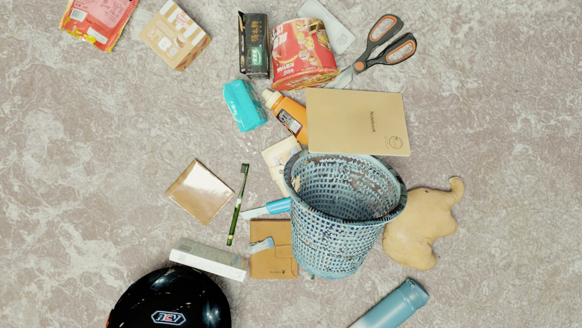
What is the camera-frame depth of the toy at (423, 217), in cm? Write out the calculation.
Edge pixels: (456, 176), (401, 265)
Real size across the view ≈ 22.3 cm
Size in the image = √((456 - 401)² + (265 - 176)²) = 105 px
Focal length ≈ 420 px
Depth = focal length · real size / size in the image = 420 · 22.3 / 105 = 89.2 cm
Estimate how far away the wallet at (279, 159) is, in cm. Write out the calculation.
Edge pixels: (265, 148), (288, 196)
Real size across the view ≈ 11.5 cm
Size in the image = √((288 - 265)² + (196 - 148)²) = 53 px
Depth = focal length · real size / size in the image = 420 · 11.5 / 53 = 91.1 cm
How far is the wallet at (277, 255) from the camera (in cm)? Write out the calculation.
Edge pixels: (273, 218), (273, 278)
Real size across the view ≈ 13.0 cm
Size in the image = 278 - 218 = 60 px
Depth = focal length · real size / size in the image = 420 · 13.0 / 60 = 91.0 cm
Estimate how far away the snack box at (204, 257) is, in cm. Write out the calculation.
Edge pixels: (173, 247), (247, 270)
Real size across the view ≈ 16.3 cm
Size in the image = √((247 - 173)² + (270 - 247)²) = 77 px
Depth = focal length · real size / size in the image = 420 · 16.3 / 77 = 88.9 cm
